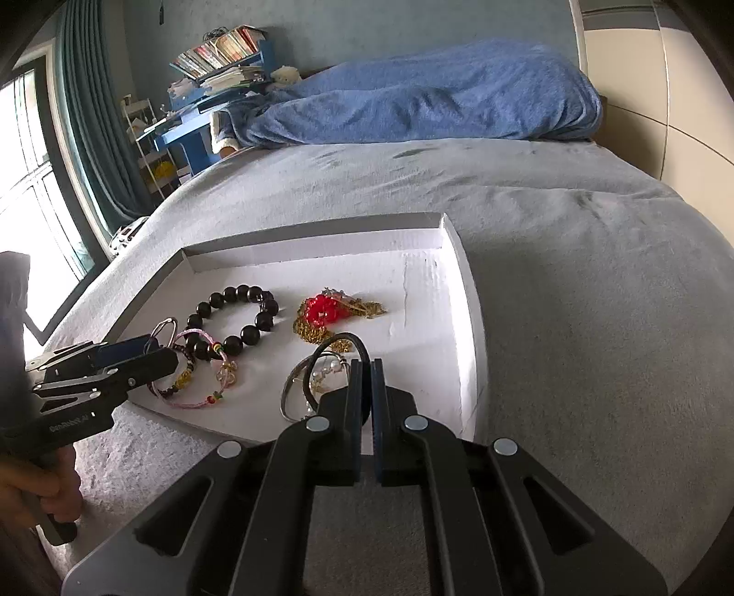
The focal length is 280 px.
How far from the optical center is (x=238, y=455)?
0.207 ft

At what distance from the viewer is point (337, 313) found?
0.195m

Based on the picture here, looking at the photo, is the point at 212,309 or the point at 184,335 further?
the point at 212,309

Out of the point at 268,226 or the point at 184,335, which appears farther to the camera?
the point at 268,226

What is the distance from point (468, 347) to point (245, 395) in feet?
0.442

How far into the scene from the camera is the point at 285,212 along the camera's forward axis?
0.385m

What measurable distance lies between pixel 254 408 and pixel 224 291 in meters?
0.122

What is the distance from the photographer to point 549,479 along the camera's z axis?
4.9cm

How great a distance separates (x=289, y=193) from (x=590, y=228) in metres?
0.453

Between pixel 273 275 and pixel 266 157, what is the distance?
2.373 ft

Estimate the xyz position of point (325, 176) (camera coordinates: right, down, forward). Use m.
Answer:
(-0.070, -0.229, 0.484)

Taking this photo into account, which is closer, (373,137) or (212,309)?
(212,309)

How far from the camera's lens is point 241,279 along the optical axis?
26.3 cm

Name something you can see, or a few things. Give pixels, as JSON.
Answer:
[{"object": "black cord bracelet", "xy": [336, 337]}, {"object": "silver pearl bangle", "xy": [293, 378]}]

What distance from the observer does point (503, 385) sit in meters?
0.139

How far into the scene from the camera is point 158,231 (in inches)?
18.17

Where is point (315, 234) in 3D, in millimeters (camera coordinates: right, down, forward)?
(-43, -60, 248)

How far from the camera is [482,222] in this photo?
0.277 meters
